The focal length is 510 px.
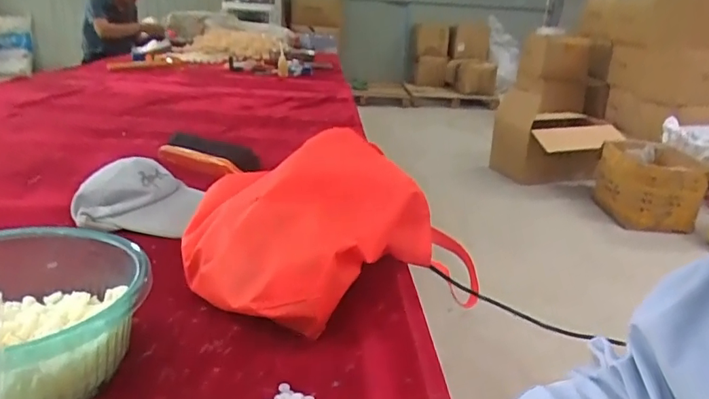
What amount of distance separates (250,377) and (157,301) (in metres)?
0.15

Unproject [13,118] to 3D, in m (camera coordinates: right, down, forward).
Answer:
(-0.804, -0.191, 1.207)

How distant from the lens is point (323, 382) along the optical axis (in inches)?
17.88

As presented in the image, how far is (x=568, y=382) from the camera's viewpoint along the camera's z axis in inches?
13.91

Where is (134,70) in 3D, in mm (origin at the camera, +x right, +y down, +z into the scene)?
(-850, -501, 1982)

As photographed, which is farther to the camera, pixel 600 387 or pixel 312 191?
pixel 312 191

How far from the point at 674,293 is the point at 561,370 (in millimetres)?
1455

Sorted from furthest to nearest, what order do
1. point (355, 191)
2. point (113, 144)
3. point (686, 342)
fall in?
1. point (113, 144)
2. point (355, 191)
3. point (686, 342)

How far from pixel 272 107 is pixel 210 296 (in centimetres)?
120.2

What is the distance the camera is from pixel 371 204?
2.051 feet

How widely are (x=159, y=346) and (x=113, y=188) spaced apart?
318 mm

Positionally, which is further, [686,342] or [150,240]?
[150,240]

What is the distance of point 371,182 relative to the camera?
63.8 cm

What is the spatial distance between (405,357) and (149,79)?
1.73 metres

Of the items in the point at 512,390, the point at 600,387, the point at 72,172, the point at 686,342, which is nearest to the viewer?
the point at 686,342

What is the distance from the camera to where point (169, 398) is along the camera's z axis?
1.382 feet

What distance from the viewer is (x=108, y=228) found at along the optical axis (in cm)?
67.9

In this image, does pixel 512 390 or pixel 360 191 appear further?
pixel 512 390

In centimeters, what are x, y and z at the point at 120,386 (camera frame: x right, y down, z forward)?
(-19.3, 15.5, 42.3)

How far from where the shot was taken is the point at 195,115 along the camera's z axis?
1.24 m

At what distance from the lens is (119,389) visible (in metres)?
0.42

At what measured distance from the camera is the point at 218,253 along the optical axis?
1.725 ft

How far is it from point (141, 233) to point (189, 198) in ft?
0.44
